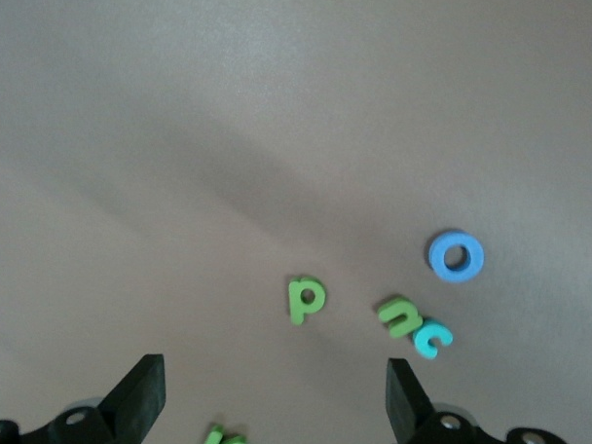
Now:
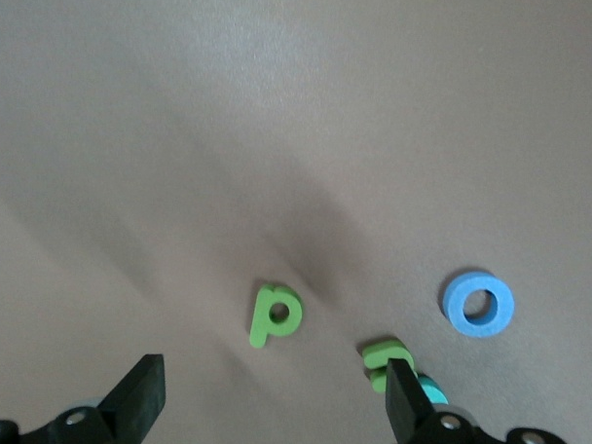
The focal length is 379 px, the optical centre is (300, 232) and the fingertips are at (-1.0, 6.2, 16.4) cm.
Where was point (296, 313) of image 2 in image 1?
[321, 294]
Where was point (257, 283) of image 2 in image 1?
[287, 278]
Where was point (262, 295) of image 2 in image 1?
[292, 286]
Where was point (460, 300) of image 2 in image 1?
[440, 256]
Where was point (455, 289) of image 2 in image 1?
[434, 249]
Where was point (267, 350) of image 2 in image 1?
[305, 325]
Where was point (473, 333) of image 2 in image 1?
[456, 278]
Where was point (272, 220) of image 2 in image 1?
[286, 221]
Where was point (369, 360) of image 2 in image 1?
[383, 316]
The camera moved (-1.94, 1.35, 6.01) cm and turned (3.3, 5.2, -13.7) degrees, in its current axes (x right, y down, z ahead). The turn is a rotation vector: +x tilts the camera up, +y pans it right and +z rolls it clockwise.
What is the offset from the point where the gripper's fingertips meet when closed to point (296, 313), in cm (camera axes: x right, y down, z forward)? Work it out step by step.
Match in image 1: (321, 294)
Lens distortion: small
Corrected for the turn = (321, 294) rotated by (-3.3, -5.2, 13.7) degrees = (269, 316)
Parallax in x = 269 − 296 = -27 px
Pixels from centre = 269 − 300 = -31 px
Depth = (focal length × move right − pixels from centre × move ahead) / parallax = (379 × (-1.94) − (-31) × 6.01) / (-27) = (-735.26 − (-186.31)) / (-27) = -548.95 / (-27) = 20.3 cm
Right of the camera = (x − centre x) × depth / focal length = (296 − 300) × 20.3 / 379 = -0.2 cm
Down from the camera = (y − centre y) × depth / focal length = (313 − 232) × 20.3 / 379 = 4.3 cm
Offset = (right, down, depth) − fingertips = (-0.2, 4.3, 20.3) − (-1.0, 6.2, 16.4) = (0.8, -1.9, 3.9) cm
Between the fingers? no
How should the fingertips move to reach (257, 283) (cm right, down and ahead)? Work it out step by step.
Match in image 1: (287, 278)
Lens distortion: small
Corrected for the turn = (287, 278) rotated by (-3.3, -5.2, 13.7) degrees = (239, 292)
Parallax in x = 239 − 257 = -18 px
Pixels from centre = 239 − 300 = -61 px
Depth = (focal length × move right − pixels from centre × move ahead) / parallax = (379 × (-1.94) − (-61) × 6.01) / (-18) = (-735.26 − (-366.61)) / (-18) = -368.65 / (-18) = 20.5 cm
Right of the camera = (x − centre x) × depth / focal length = (257 − 300) × 20.5 / 379 = -2.3 cm
Down from the camera = (y − centre y) × depth / focal length = (283 − 232) × 20.5 / 379 = 2.8 cm
Offset = (right, down, depth) − fingertips = (-2.3, 2.8, 20.5) − (-1.0, 6.2, 16.4) = (-1.3, -3.4, 4.1) cm
Between the fingers? no
